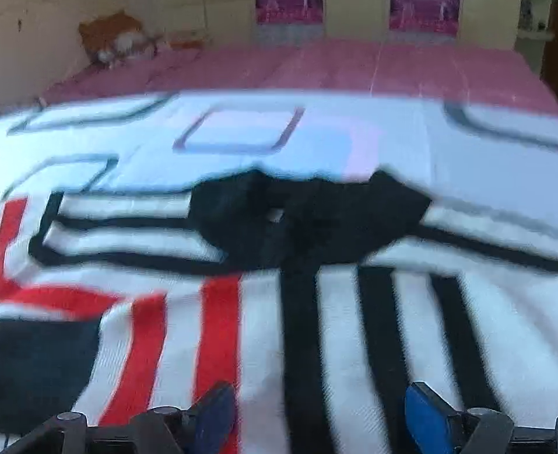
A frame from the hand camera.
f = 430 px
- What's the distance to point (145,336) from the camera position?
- approximately 0.6 ft
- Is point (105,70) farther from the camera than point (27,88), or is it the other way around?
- point (105,70)
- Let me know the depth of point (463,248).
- approximately 0.8 ft
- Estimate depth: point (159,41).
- approximately 6.2 ft
